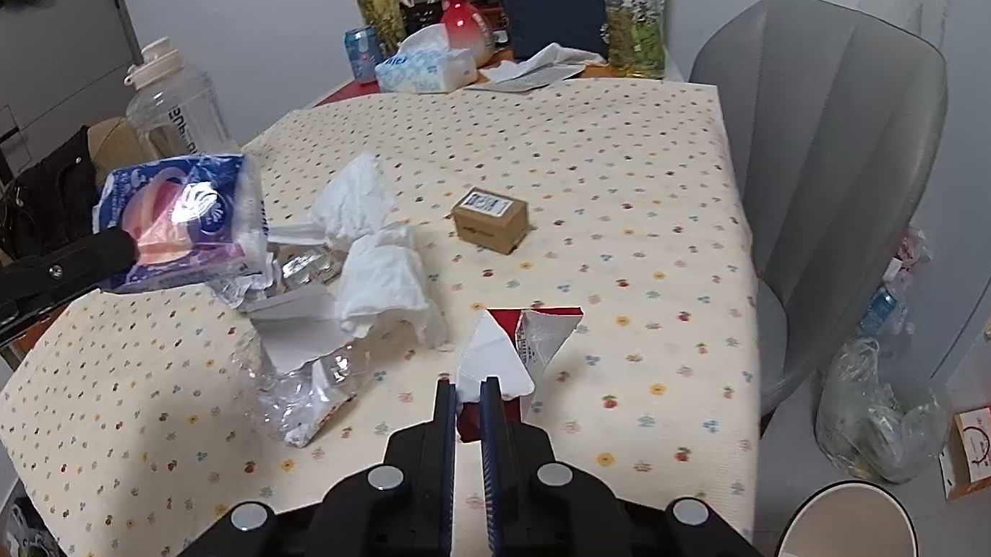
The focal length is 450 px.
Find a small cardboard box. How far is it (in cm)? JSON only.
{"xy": [488, 219], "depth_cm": 29.9}
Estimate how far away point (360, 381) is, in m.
0.232
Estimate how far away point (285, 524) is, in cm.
7.0
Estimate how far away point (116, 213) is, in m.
0.142
